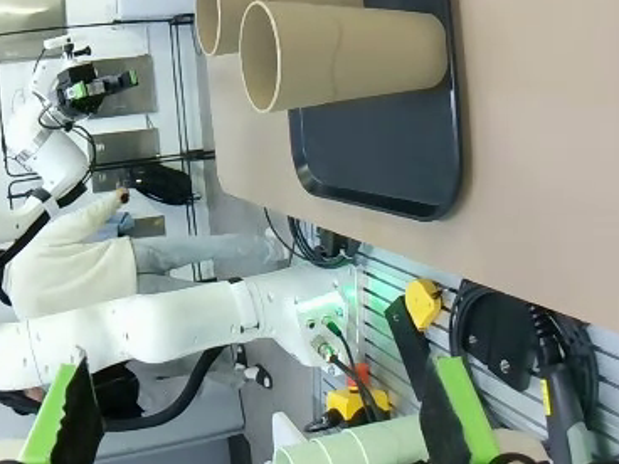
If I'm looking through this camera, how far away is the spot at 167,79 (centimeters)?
That's 421.3cm.

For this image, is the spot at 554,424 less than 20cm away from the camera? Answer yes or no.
No

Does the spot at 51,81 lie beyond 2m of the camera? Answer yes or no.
No

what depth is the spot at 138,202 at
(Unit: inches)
The camera is 170.5in from the spot at 138,202.

